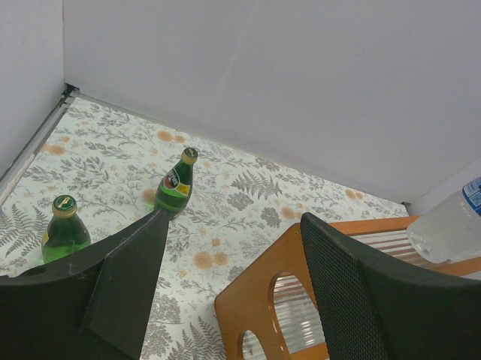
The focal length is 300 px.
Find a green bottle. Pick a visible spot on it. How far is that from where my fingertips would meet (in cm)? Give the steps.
Where the fingertips would meet: at (231, 218), depth ≈ 14.9 cm
Green bottle: at (174, 190), depth ≈ 55.7 cm
Forward = object depth - fingertip depth = 55.7 - 14.9 = 40.8 cm
Right of the fingertips ≈ -11.1 cm
Down from the fingertips ≈ -0.3 cm
Distance = sqrt(forward^2 + right^2 + down^2) = sqrt(40.8^2 + (-11.1)^2 + (-0.3)^2) = 42.3 cm
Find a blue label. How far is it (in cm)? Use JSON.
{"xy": [471, 190], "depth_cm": 36.8}
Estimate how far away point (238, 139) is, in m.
0.881
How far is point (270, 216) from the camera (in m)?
0.760
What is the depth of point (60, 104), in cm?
73.6
